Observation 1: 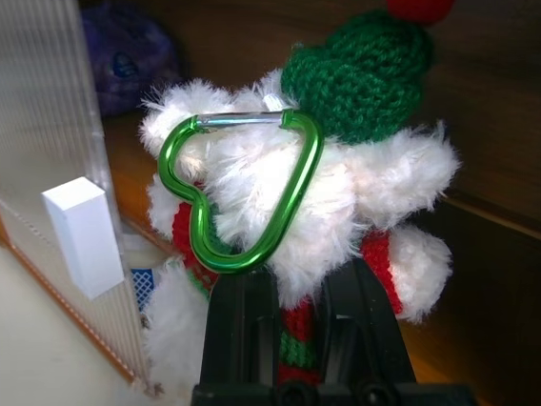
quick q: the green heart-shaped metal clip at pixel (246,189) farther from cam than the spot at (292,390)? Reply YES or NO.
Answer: YES.
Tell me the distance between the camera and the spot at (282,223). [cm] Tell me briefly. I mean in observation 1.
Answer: Close to 8.0 centimeters.
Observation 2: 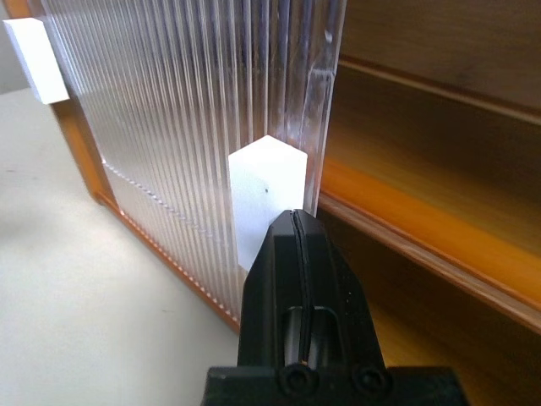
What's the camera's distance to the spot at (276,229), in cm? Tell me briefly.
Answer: 9.5 centimeters from the camera.
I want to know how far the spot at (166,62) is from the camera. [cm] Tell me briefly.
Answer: Close to 15.0 centimeters.
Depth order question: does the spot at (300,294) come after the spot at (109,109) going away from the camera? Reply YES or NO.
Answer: NO.
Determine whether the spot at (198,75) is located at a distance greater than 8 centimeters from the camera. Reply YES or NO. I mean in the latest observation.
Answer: YES.
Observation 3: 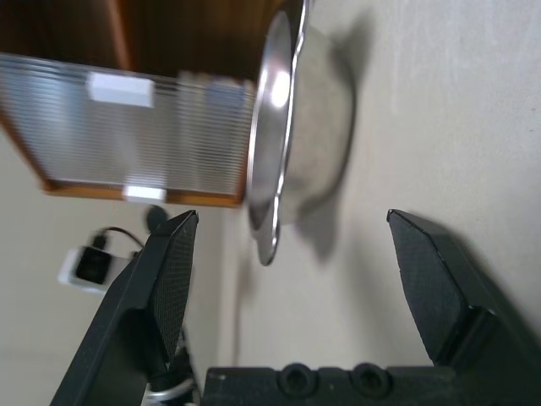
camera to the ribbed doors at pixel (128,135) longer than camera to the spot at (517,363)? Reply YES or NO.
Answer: YES.
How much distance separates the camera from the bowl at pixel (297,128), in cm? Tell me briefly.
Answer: Roughly 14.2 centimeters from the viewpoint.
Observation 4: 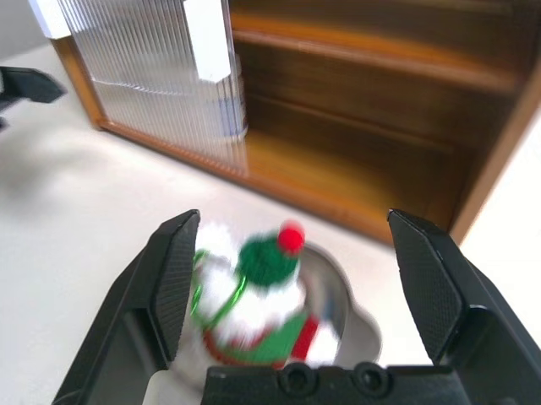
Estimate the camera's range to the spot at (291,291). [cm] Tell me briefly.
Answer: 19.2 centimeters.
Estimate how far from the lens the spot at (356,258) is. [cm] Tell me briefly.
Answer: About 29.1 centimeters from the camera.
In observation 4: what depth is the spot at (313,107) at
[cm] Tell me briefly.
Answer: The camera is 42.6 centimeters from the spot at (313,107).
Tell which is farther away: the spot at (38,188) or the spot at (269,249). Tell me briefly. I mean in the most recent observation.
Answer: The spot at (38,188) is deeper.
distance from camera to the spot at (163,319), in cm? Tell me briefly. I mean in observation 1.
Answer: 13.4 centimeters or so.
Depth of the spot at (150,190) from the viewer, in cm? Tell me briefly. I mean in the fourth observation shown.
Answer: I'd estimate 38.6 centimeters.
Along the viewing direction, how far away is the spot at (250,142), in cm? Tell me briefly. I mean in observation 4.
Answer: 39.2 centimeters from the camera.
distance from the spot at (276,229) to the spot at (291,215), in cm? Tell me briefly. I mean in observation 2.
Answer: Straight line: 0.8 centimeters.
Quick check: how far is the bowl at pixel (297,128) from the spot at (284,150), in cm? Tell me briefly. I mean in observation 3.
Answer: About 1.1 centimeters apart.
